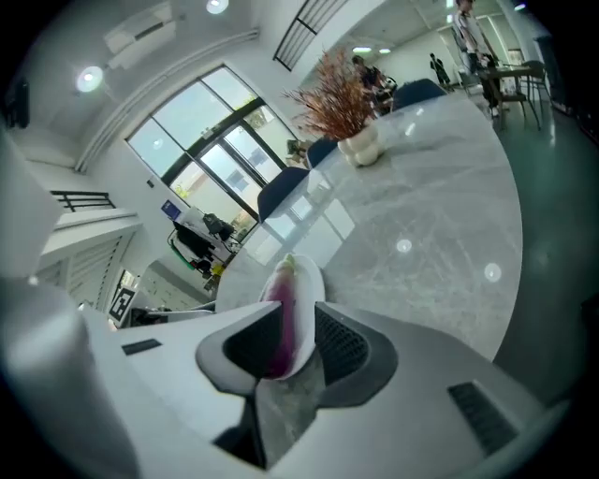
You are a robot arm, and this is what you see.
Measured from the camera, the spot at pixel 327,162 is 62.6 centimeters away.
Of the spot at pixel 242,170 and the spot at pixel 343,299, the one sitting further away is the spot at pixel 242,170.
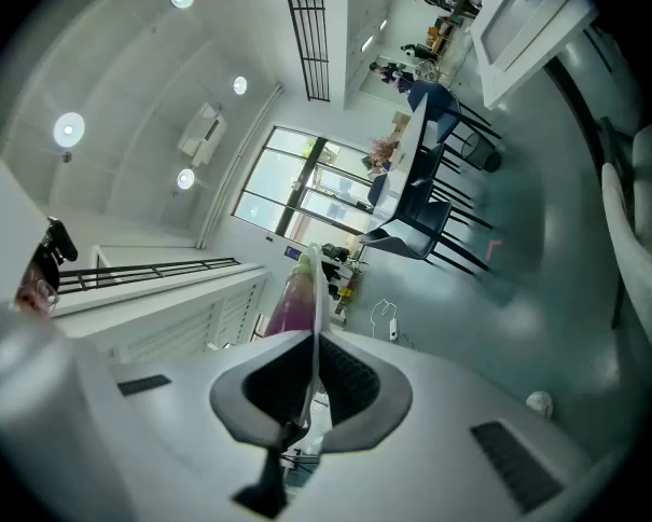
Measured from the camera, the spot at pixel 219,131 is 342.7 centimeters away.
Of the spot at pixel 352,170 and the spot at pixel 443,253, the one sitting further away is the spot at pixel 352,170.
